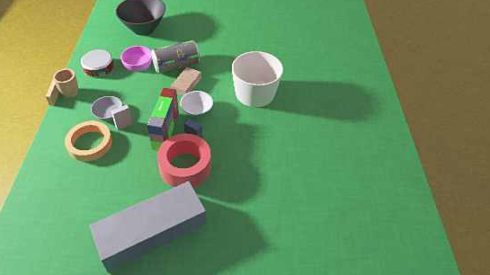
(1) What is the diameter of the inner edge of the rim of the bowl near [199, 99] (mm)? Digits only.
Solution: 77
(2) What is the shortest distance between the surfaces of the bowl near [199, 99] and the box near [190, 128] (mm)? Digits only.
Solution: 32
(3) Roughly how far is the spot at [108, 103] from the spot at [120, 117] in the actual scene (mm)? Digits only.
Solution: 98
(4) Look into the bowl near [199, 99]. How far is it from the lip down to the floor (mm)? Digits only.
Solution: 27
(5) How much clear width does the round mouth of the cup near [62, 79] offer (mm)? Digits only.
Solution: 44
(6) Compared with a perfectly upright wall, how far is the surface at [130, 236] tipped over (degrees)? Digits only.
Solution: 90
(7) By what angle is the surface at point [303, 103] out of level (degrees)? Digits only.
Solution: 0
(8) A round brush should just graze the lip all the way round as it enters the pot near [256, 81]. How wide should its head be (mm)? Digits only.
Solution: 121
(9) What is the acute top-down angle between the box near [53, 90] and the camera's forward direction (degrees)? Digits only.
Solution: 4
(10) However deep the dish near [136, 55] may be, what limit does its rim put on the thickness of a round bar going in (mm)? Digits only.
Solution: 81
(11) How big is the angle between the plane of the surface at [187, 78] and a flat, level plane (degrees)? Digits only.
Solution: 1
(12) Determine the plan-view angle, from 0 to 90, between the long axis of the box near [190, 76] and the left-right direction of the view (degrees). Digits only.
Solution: 65
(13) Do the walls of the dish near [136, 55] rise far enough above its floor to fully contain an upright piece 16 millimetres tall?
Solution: Yep
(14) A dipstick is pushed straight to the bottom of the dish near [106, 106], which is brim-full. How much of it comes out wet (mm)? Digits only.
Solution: 17
